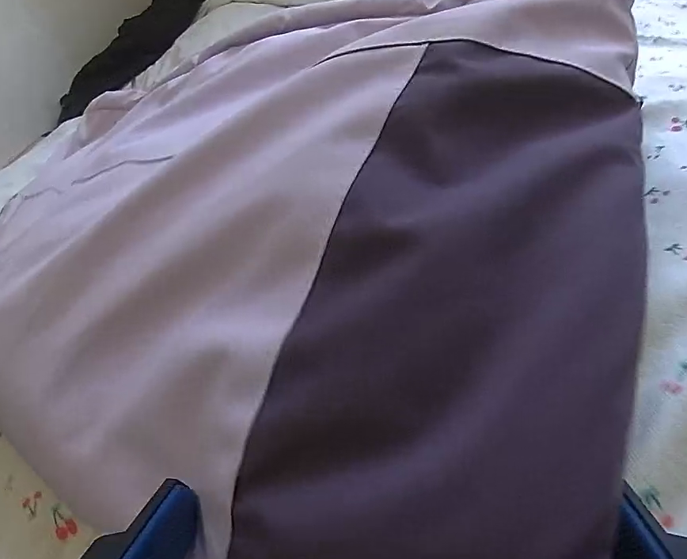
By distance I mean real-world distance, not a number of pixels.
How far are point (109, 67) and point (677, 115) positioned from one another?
3.389 feet

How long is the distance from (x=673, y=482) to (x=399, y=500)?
79 millimetres

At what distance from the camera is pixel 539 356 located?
0.098 meters

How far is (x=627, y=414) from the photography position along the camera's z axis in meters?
0.091

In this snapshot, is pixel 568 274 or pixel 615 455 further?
pixel 568 274

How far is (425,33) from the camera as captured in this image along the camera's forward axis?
14.6cm

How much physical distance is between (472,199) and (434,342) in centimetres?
3.9

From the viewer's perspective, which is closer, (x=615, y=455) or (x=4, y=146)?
(x=615, y=455)

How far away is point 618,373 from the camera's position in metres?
0.095

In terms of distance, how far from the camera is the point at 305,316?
0.369 ft

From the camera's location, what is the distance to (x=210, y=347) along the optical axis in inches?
4.67

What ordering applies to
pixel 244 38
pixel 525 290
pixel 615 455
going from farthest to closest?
pixel 244 38, pixel 525 290, pixel 615 455

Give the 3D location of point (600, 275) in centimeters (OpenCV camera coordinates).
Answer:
(6.1, -0.2, 10.7)

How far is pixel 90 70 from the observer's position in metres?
0.907

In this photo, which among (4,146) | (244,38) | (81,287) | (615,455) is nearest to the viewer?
(615,455)

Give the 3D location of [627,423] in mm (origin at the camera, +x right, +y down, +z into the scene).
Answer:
(61, 30, 90)

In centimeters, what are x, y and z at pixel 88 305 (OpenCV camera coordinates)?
(-8.5, 0.6, 14.8)

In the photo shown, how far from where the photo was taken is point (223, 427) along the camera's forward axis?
0.108 m

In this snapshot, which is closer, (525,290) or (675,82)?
(525,290)

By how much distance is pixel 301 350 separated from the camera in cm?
10.9

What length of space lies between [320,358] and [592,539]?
6.9cm

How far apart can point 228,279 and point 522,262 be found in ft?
0.242

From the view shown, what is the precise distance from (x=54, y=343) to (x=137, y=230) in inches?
2.00
